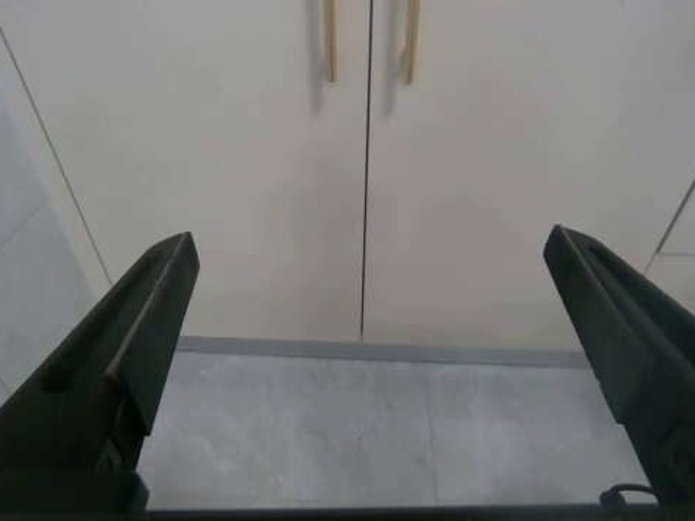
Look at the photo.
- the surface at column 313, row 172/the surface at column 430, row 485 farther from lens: surface at column 430, row 485
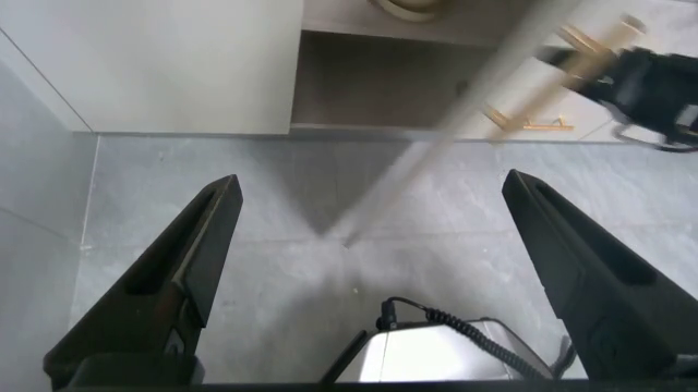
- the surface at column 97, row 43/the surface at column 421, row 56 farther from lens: surface at column 421, row 56
